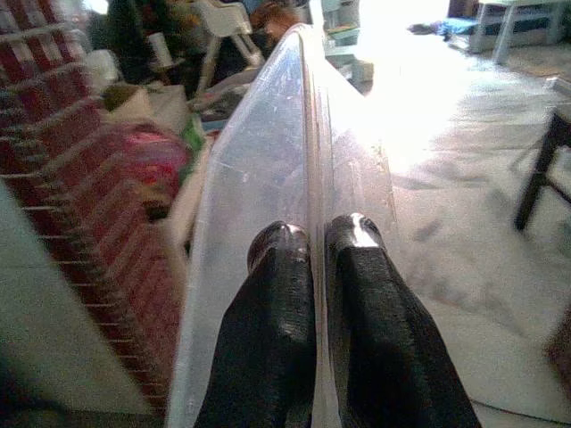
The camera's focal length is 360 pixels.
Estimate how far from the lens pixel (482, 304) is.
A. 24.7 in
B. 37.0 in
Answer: B.
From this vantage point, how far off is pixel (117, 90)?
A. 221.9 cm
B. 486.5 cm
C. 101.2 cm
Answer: C.
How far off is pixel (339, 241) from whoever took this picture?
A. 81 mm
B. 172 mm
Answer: A.
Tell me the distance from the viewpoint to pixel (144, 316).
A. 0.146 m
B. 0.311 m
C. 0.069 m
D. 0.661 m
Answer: D.
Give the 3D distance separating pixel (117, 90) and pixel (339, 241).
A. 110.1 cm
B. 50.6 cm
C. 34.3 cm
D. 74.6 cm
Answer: A.
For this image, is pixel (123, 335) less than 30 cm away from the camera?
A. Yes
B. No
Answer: B.
